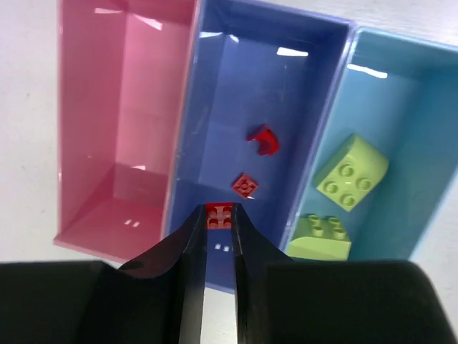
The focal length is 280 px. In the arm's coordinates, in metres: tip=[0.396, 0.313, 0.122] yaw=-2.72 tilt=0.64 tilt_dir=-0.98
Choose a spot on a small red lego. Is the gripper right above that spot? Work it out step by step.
Small red lego: at (244, 185)
Where the gripper would land: (220, 210)
Error right in the picture ≈ 0.006 m
Error up in the picture ≈ -0.011 m, ignoring height (the point only appears above the landing spot because of the viewpoint)
Picture right, in the arm's axes = (cos(yaw), sin(yaw)) = (cos(-2.72), sin(-2.72)) = (-0.912, -0.409)
Picture up, in the arm's axes = (-sin(yaw), cos(yaw)) = (0.409, -0.912)
Move = error right × picture right + error up × picture up = 0.006 × (-0.912, -0.409) + (-0.011) × (0.409, -0.912) = (-0.010, 0.008) m
New position = tip + move = (0.396, 0.313) + (-0.010, 0.008) = (0.386, 0.321) m
Length of the move = √((-0.010)² + 0.008²) = 0.013 m
Lined up (within 0.02 m)? 0.013 < 0.02, so yes
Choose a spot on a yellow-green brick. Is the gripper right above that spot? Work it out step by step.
Yellow-green brick: at (358, 166)
Where the gripper would land: (220, 210)
Error right in the picture ≈ 0.088 m
Error up in the picture ≈ 0.010 m
Picture right, in the arm's axes = (cos(yaw), sin(yaw)) = (cos(-2.72), sin(-2.72)) = (-0.912, -0.409)
Picture up, in the arm's axes = (-sin(yaw), cos(yaw)) = (0.409, -0.912)
Move = error right × picture right + error up × picture up = 0.088 × (-0.912, -0.409) + 0.010 × (0.409, -0.912) = (-0.076, -0.045) m
New position = tip + move = (0.396, 0.313) + (-0.076, -0.045) = (0.320, 0.268) m
Length of the move = √((-0.076)² + (-0.045)²) = 0.088 m
Lined up (within 0.02 m)? 0.088 ≥ 0.02, so no
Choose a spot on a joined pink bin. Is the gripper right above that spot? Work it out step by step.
Joined pink bin: at (126, 49)
Where the gripper would land: (220, 210)
Error right in the picture ≈ -0.082 m
Error up in the picture ≈ 0.095 m
Picture right, in the arm's axes = (cos(yaw), sin(yaw)) = (cos(-2.72), sin(-2.72)) = (-0.912, -0.409)
Picture up, in the arm's axes = (-sin(yaw), cos(yaw)) = (0.409, -0.912)
Move = error right × picture right + error up × picture up = -0.082 × (-0.912, -0.409) + 0.095 × (0.409, -0.912) = (0.114, -0.053) m
New position = tip + move = (0.396, 0.313) + (0.114, -0.053) = (0.510, 0.260) m
Length of the move = √(0.114² + (-0.053)²) = 0.126 m
Lined up (within 0.02 m)? 0.126 ≥ 0.02, so no
